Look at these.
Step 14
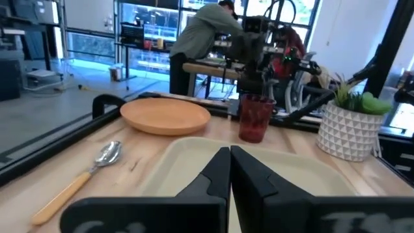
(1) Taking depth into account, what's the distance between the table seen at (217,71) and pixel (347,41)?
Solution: ~3.09 metres
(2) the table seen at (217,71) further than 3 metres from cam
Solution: no
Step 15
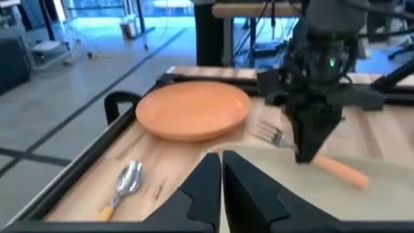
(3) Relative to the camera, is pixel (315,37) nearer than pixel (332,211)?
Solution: yes
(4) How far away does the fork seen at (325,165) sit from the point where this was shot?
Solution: ~0.46 metres
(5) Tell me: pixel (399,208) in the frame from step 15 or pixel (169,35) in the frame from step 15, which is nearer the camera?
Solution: pixel (399,208) in the frame from step 15
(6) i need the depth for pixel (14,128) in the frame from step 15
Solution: ~2.39 metres
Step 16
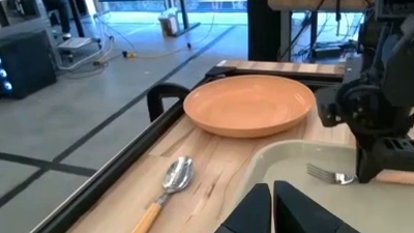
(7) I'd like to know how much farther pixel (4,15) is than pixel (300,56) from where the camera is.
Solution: ~0.93 metres
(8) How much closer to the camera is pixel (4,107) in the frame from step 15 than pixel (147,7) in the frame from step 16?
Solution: 2.55 metres
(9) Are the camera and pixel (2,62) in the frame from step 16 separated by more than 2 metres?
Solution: yes
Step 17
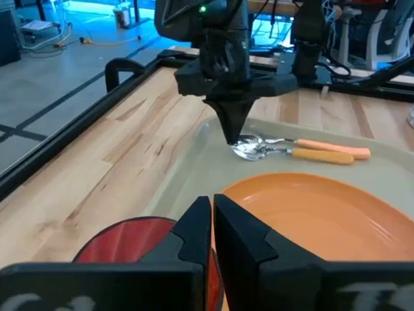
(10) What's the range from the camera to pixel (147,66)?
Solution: ~0.72 metres
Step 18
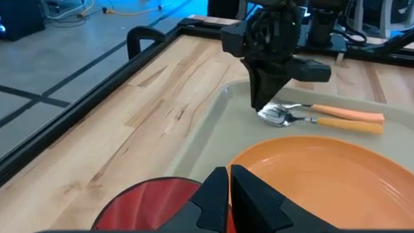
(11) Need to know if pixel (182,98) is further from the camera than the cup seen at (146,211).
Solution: yes
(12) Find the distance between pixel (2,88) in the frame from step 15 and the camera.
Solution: ~3.05 metres
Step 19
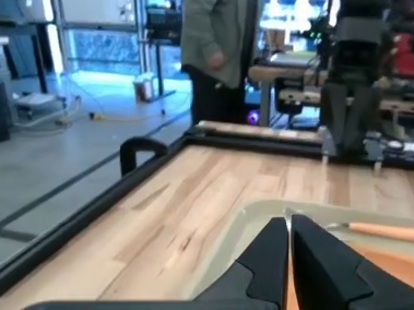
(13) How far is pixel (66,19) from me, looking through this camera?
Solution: ~5.24 metres
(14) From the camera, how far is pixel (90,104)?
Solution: ~4.54 metres
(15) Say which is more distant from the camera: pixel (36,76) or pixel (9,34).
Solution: pixel (36,76)
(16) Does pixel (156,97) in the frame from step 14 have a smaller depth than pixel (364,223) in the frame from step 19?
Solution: no
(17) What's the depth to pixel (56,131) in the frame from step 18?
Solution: ~0.39 metres
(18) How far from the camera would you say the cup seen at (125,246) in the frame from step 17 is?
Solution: ~0.17 metres
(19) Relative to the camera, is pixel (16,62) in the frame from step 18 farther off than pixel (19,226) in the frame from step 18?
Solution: yes
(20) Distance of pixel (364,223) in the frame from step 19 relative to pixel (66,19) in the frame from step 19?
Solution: ~5.57 metres
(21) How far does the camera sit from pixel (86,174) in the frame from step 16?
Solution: ~2.06 metres
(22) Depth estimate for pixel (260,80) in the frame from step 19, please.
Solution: ~1.98 metres
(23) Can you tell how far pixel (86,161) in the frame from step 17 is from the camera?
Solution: ~0.41 metres
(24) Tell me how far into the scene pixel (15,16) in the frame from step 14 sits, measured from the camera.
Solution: ~3.25 metres
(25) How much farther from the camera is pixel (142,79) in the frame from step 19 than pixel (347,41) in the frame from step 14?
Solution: 1.13 metres
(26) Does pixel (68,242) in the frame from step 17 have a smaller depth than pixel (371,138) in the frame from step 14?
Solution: yes
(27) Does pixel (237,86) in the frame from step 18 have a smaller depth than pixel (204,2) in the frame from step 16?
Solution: yes
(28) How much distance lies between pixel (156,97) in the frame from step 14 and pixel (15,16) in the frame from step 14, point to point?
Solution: ~3.95 metres
